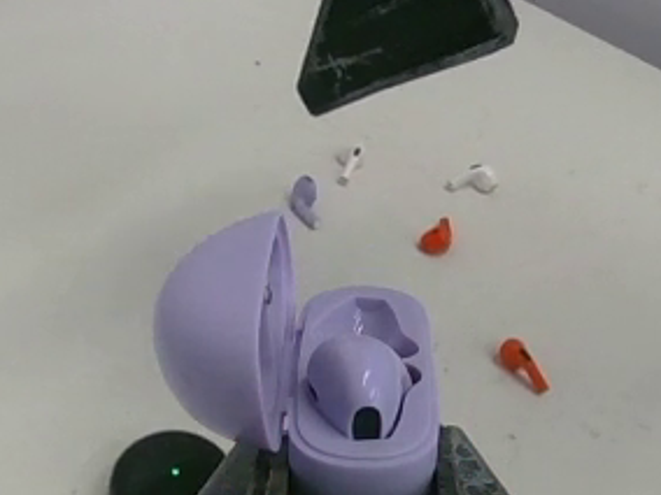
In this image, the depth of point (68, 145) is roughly 53 cm.
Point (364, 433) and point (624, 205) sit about 51 cm from each other.
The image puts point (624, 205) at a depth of 59 cm.
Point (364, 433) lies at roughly 12 cm from the camera.
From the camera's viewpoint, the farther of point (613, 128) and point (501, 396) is point (613, 128).
